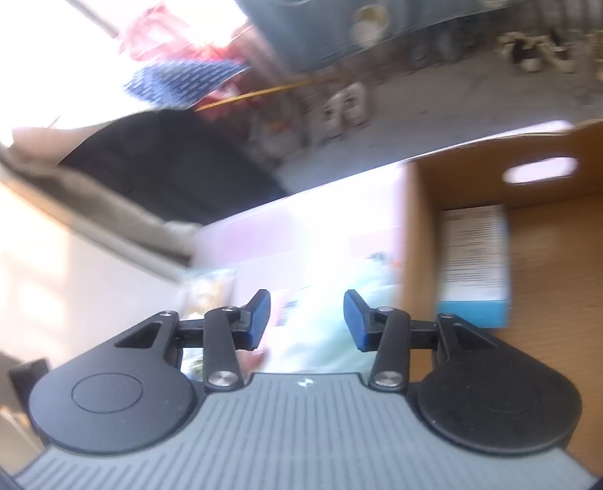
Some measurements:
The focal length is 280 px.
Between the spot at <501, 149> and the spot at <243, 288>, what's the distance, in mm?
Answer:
It comes to 422 mm.
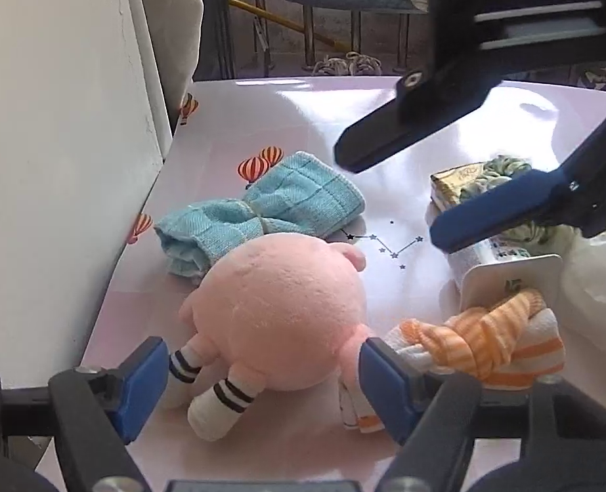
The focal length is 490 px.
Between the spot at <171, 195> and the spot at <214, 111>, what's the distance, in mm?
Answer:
It comes to 132 mm.
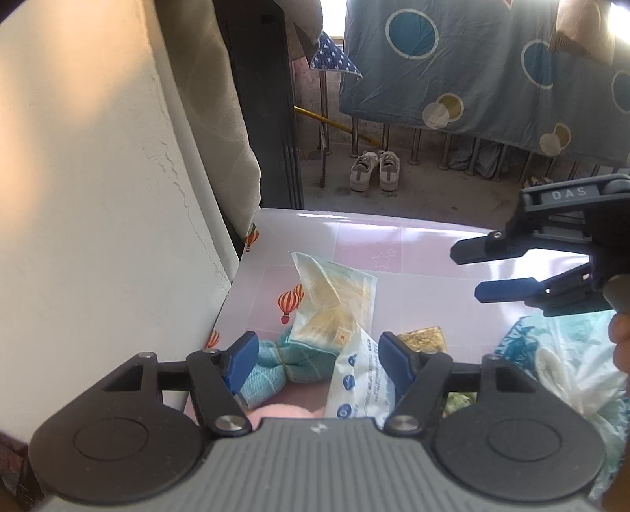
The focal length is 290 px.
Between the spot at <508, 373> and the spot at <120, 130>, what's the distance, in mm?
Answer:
It comes to 256 mm.
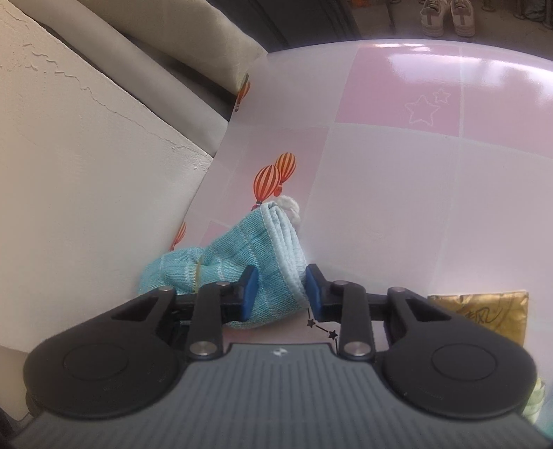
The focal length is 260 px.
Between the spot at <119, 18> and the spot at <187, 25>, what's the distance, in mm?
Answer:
It comes to 68 mm.
